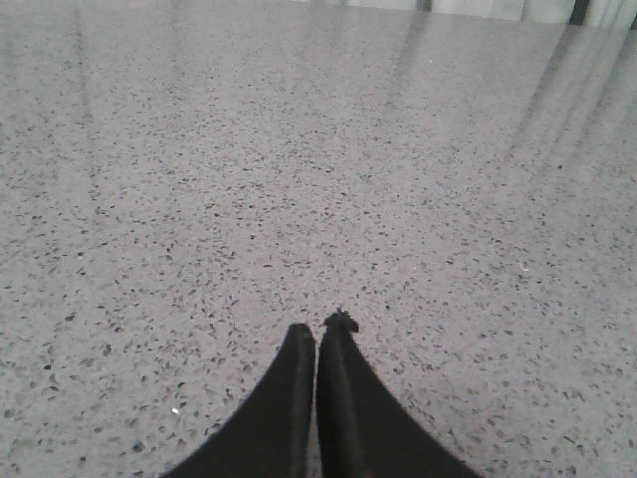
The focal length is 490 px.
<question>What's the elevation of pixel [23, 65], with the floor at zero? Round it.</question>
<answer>0 inches.</answer>
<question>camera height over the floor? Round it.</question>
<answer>5 inches.</answer>
